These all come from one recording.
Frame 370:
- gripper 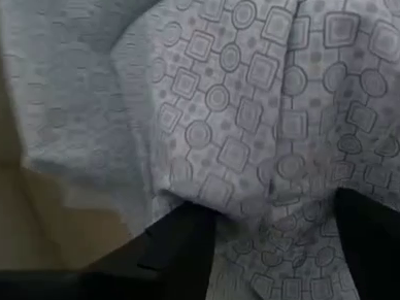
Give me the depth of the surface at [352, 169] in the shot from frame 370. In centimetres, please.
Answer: about 9.8 centimeters
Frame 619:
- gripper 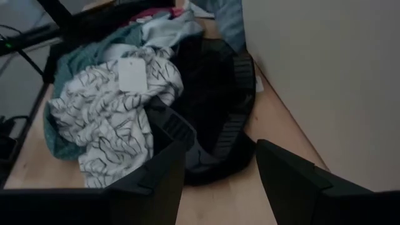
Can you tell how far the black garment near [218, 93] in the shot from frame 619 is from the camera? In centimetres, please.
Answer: about 25.8 centimeters
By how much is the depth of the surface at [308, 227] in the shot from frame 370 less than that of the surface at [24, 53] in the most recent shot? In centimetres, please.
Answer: 52.0 centimeters
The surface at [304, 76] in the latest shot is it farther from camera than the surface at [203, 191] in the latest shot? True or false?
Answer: false
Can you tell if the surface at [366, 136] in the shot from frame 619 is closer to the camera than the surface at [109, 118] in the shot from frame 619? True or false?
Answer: true
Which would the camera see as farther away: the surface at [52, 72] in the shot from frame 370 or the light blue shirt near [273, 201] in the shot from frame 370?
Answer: the surface at [52, 72] in the shot from frame 370
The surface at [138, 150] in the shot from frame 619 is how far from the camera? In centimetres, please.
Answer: about 23.2 centimeters
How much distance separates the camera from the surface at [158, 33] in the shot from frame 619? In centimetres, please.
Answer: about 35.8 centimeters
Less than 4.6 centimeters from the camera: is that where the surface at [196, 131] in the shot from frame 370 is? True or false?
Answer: false
